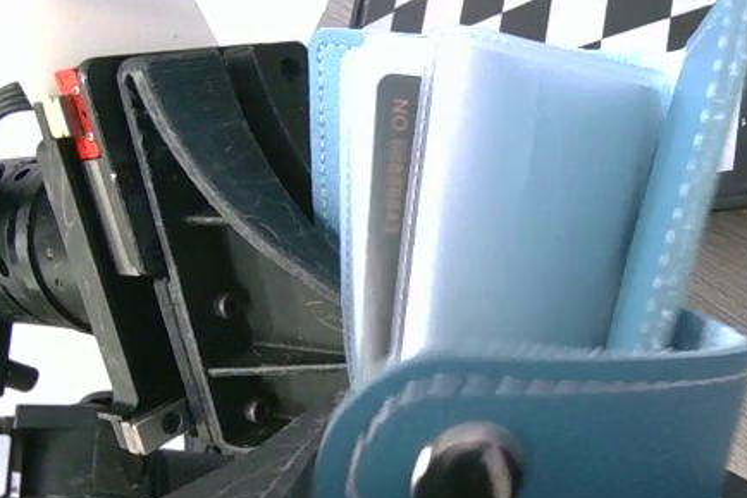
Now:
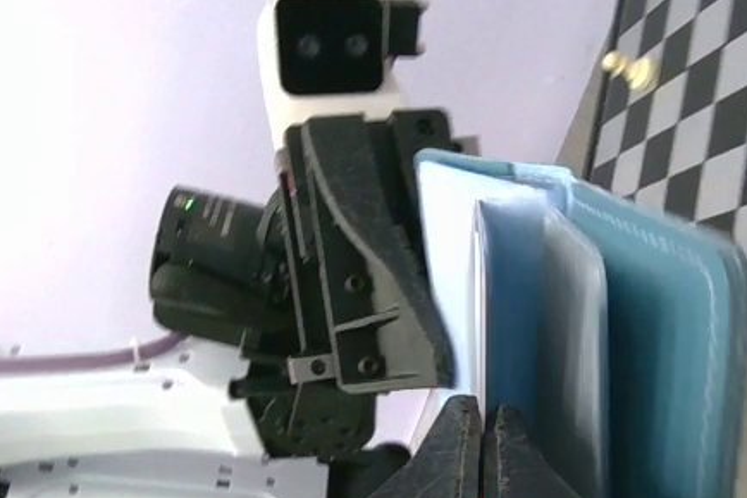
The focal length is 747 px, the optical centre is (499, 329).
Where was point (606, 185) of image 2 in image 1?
hidden
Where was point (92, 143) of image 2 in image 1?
out of view
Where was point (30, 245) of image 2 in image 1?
out of view
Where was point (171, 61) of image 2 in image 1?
out of view
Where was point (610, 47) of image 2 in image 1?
out of view
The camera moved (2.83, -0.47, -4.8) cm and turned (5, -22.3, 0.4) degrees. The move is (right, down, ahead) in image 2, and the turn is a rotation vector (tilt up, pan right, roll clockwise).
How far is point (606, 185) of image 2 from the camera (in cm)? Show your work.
Match in image 1: hidden, so can't triangulate
Estimated depth ≈ 51.9 cm
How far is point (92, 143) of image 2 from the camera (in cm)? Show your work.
Match in image 1: out of view, so can't triangulate
Estimated depth ≈ 65.8 cm
